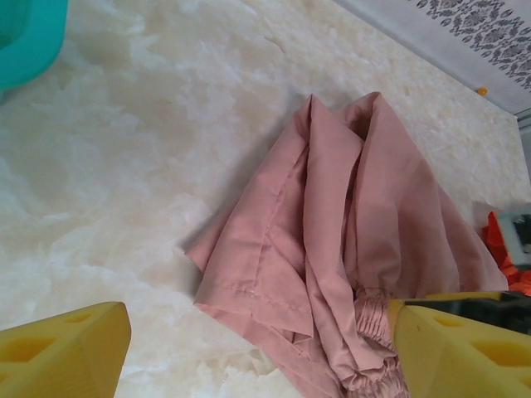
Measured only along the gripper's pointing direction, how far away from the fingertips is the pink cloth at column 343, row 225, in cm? Approx. 19.5 centimetres.
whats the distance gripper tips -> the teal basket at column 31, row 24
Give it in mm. It's 147 millimetres.
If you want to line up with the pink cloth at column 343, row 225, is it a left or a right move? Right.
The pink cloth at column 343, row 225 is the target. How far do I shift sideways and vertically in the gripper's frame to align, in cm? It's 7.6 centimetres to the right and 8.2 centimetres down.
